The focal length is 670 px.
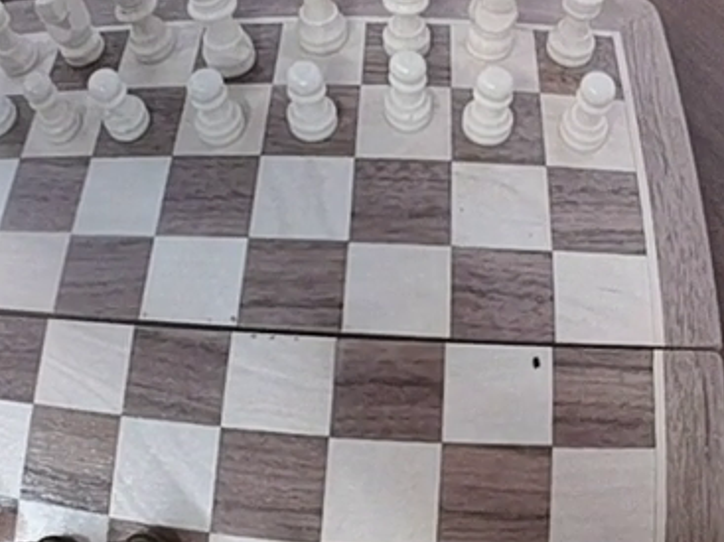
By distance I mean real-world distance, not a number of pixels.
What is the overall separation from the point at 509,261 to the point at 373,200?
0.045 m

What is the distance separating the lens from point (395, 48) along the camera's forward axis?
0.220m

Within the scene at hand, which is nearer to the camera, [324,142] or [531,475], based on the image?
[531,475]

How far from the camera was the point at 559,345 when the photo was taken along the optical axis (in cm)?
18.5

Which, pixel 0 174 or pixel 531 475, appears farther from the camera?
pixel 0 174

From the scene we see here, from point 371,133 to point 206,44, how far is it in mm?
65

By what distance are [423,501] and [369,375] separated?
3.8cm

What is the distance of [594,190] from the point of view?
20.3 cm

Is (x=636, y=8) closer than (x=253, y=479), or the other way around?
(x=253, y=479)

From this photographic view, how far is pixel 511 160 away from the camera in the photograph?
20.8cm

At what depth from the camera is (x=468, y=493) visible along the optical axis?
0.561 feet

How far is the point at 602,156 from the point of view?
0.208m

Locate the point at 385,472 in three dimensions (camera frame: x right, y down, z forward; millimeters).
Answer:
(7, 54, 174)

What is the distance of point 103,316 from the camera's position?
0.639 feet

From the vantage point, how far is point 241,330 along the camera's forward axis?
0.192m

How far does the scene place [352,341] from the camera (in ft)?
0.617

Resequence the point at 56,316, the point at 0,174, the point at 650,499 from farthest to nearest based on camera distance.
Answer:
the point at 0,174 > the point at 56,316 > the point at 650,499

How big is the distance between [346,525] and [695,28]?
24.9cm

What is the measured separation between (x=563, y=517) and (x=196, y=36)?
0.206 metres

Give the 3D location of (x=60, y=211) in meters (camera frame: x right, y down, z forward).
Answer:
(-0.102, -0.020, 0.210)

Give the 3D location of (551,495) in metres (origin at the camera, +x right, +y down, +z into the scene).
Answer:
(0.051, 0.060, 0.169)

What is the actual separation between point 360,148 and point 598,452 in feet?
0.386

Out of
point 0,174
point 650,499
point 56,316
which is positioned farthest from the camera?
point 0,174
